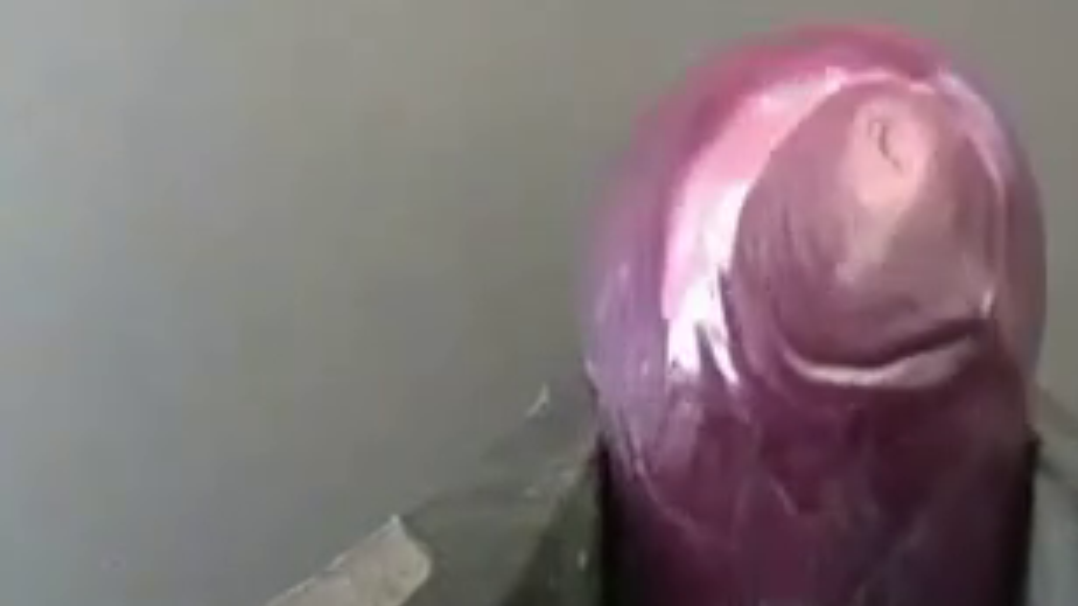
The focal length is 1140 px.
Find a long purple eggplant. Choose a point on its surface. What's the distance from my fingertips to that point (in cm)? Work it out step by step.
Where the fingertips would meet: at (800, 430), depth ≈ 11.0 cm
Long purple eggplant: at (813, 274), depth ≈ 7.5 cm
Forward = object depth - fingertip depth = 7.5 - 11.0 = -3.5 cm
Right of the fingertips ≈ -0.2 cm
Down from the fingertips ≈ -1.6 cm
Distance = √(forward² + right² + down²) = √((-3.5)² + (-0.2)² + (-1.6)²) = 3.9 cm
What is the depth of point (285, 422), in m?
0.137
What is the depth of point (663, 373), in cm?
7.8
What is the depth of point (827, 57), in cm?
8.0
